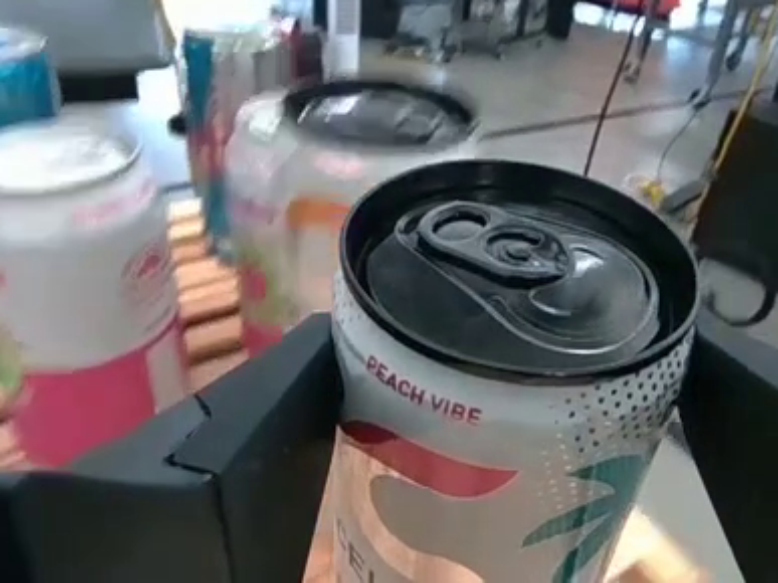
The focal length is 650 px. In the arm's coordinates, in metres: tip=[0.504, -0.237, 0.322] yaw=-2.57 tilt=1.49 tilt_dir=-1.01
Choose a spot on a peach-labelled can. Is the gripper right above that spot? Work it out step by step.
Peach-labelled can: pixel (509, 342)
Going straight down, the gripper lands at: (514, 334)
Offset right in the image ≈ -0.004 m
Offset up in the image ≈ -0.019 m
Image right, in the arm's axes = (cos(yaw), sin(yaw)) = (cos(-2.57), sin(-2.57)) = (-0.841, -0.541)
Image up, in the arm's axes = (-sin(yaw), cos(yaw)) = (0.541, -0.841)
Move = offset right × image right + offset up × image up = -0.004 × (-0.841, -0.541) + (-0.019) × (0.541, -0.841) = (-0.007, 0.018) m
New position = tip + move = (0.504, -0.237) + (-0.007, 0.018) = (0.497, -0.219) m
Distance to move = √((-0.007)² + 0.018²) = 0.019 m
Lined up (within 0.02 m)? 0.019 < 0.02, so yes
